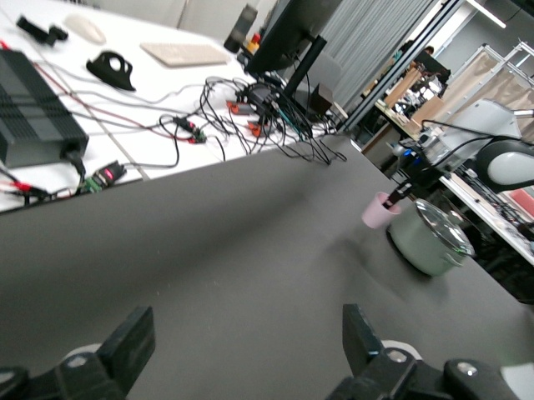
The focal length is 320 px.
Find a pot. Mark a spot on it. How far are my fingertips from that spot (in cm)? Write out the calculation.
Where the fingertips would meet: pixel (249, 325), depth ≈ 16.4 cm
Pot: pixel (435, 245), depth ≈ 96.7 cm
Ahead = object depth - fingertip depth = 96.7 - 16.4 = 80.3 cm
Right of the fingertips ≈ 50.8 cm
Down from the fingertips ≈ 6.4 cm
Total distance = √(ahead² + right² + down²) = √(80.3² + 50.8² + 6.4²) = 95.2 cm
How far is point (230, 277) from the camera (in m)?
0.591
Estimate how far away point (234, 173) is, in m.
0.826
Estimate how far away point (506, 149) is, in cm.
64.2
